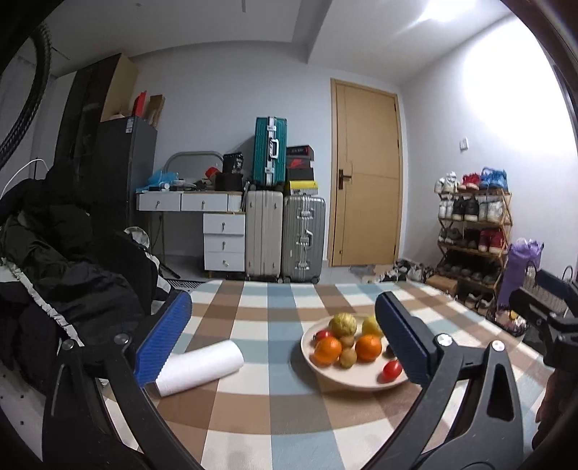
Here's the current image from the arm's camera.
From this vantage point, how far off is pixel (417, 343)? 6 centimeters
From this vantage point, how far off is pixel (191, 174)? 233 centimeters
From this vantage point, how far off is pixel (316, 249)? 213 centimeters
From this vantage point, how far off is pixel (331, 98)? 253 centimeters
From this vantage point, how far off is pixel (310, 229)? 210 centimeters
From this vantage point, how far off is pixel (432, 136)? 218 centimeters
